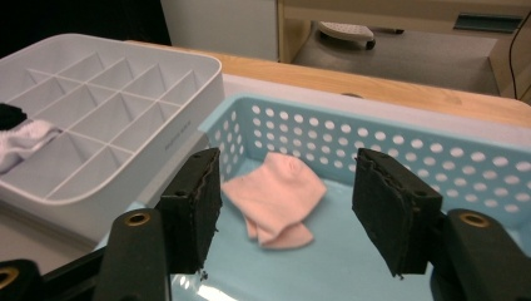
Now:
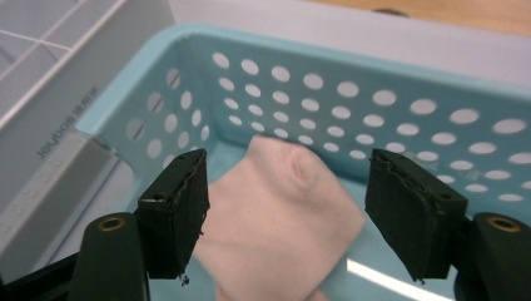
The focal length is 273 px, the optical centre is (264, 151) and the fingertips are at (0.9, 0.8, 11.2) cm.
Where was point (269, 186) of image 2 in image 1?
[276, 176]
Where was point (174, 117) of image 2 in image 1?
[231, 135]
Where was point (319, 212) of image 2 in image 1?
[303, 186]
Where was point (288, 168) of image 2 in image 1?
[287, 166]
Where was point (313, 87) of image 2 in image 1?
[299, 121]
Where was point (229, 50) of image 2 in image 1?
[261, 104]
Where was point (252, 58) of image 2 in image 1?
[271, 108]
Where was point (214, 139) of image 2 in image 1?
[245, 156]
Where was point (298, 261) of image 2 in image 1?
[291, 208]
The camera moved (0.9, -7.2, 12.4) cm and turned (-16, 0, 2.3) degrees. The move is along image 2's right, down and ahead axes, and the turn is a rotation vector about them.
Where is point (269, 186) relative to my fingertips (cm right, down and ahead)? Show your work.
Match in image 1: (276, 176)
Lens distortion: small
With the camera's turn undone = (276, 176) rotated by (16, 0, -2.3) degrees = (276, 99)
Shift in y = 99 - 186 = -87 px
Pixels from centre = 99 - 151 = -52 px
Depth = (focal length × move down - pixels from centre × move ahead) / shift = (273 × (-7.2) - (-52) × 12.4) / (-87) = (-1965.6 - (-644.8)) / (-87) = -1320.8 / (-87) = 15.2 cm
Right of the camera = (x - centre x) × depth / focal length = (269 - 264) × 15.2 / 273 = 0.3 cm
Down from the camera = (y - centre y) × depth / focal length = (186 - 151) × 15.2 / 273 = 1.9 cm
From the fingertips = (right, down, depth) - fingertips = (0.3, 1.9, 15.2) - (0.9, 0.8, 11.2) = (-0.6, 1.1, 4.0) cm
Between the fingers? no
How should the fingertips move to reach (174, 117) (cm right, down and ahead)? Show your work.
Match in image 1: (231, 135)
Lens distortion: small
With the camera's turn undone = (231, 135) rotated by (16, 0, -2.3) degrees = (227, 57)
Shift in y = 57 - 117 = -60 px
Pixels from centre = 57 - 151 = -94 px
Depth = (focal length × move down - pixels from centre × move ahead) / shift = (273 × (-7.2) - (-94) × 12.4) / (-60) = (-1965.6 - (-1165.6)) / (-60) = -800 / (-60) = 13.3 cm
Right of the camera = (x - centre x) × depth / focal length = (174 - 264) × 13.3 / 273 = -4.4 cm
Down from the camera = (y - centre y) × depth / focal length = (117 - 151) × 13.3 / 273 = -1.7 cm
From the fingertips = (right, down, depth) - fingertips = (-4.4, -1.7, 13.3) - (0.9, 0.8, 11.2) = (-5.3, -2.5, 2.1) cm
Between the fingers? no
